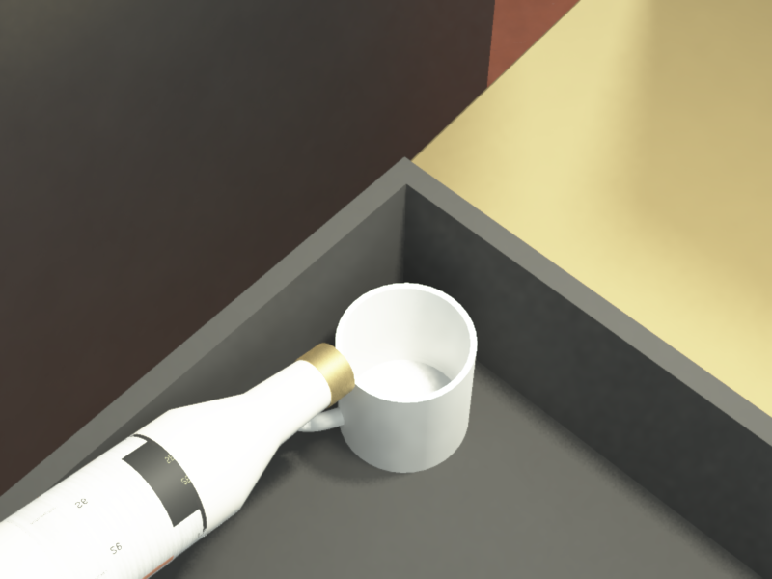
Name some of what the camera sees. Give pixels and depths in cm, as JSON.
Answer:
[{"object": "mug", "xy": [404, 363], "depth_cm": 86.1}]

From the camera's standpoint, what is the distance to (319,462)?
2.714 feet

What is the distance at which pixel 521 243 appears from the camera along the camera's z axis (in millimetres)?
771

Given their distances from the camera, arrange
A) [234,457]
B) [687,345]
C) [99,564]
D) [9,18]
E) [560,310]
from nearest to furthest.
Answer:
[99,564]
[234,457]
[560,310]
[9,18]
[687,345]

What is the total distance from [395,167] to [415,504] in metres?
0.19

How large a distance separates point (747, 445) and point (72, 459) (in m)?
0.33

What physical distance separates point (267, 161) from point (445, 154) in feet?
0.79

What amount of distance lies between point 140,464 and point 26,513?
0.181 feet

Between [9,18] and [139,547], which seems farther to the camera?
[9,18]

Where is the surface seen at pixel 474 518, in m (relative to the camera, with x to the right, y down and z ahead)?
(0.049, 0.127, 0.808)

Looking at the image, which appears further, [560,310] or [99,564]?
[560,310]

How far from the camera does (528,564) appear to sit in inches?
31.22

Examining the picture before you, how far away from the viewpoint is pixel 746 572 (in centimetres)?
79.1

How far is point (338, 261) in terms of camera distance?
2.576 feet

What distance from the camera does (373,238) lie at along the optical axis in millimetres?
803

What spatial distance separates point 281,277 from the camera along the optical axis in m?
0.76

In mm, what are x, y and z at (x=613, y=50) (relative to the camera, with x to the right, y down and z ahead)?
(158, -166, 1015)

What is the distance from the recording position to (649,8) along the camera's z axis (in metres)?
1.04
